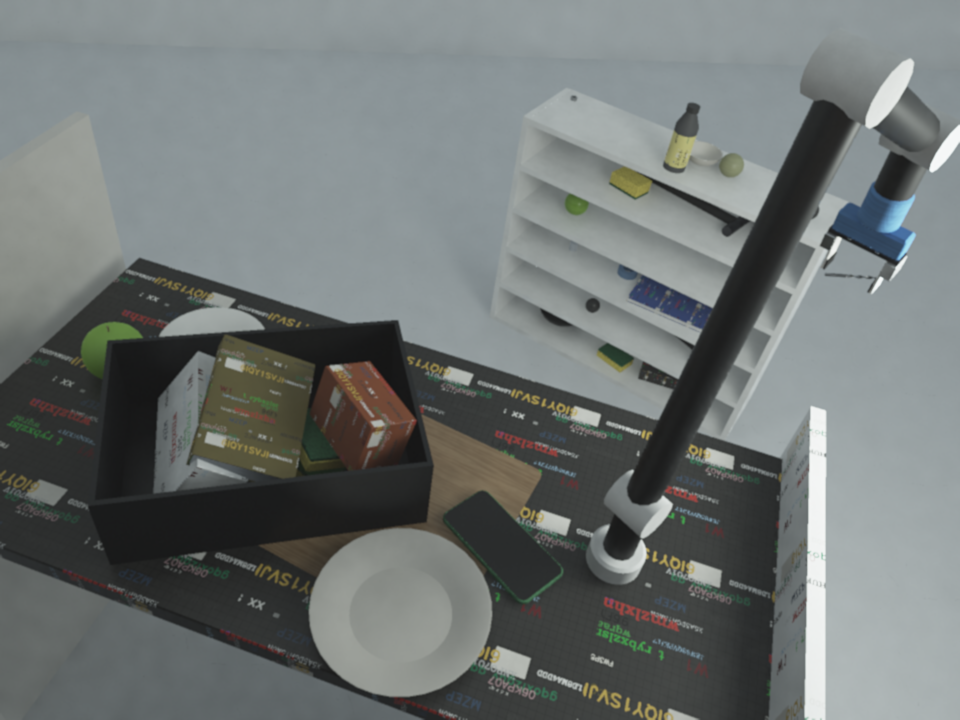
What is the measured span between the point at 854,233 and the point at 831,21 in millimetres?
3724

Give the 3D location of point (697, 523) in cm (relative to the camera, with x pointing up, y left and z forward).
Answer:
(-22.2, -29.6, 108.6)

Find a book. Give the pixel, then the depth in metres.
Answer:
(253, 412), 0.973 metres

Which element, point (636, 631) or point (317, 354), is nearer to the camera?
point (636, 631)

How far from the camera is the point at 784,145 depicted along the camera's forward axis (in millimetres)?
3511

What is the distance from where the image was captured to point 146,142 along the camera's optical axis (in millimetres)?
2931

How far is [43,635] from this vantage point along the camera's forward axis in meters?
1.48

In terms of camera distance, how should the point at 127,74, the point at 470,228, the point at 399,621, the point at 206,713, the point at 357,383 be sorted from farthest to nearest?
the point at 127,74 > the point at 470,228 > the point at 206,713 > the point at 357,383 > the point at 399,621

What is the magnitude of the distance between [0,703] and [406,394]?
1.00 meters

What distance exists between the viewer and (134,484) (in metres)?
1.02

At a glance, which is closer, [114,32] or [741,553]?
[741,553]

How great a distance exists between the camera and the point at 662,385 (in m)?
2.31

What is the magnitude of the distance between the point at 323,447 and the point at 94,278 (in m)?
0.59

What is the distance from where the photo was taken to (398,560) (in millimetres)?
984

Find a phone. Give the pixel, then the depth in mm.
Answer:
[503,546], 1014 mm

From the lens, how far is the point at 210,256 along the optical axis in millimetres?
2515

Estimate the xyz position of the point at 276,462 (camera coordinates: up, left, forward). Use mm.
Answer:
(-122, 242, 952)

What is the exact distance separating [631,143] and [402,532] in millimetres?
1307

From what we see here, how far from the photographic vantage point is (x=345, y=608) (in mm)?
932
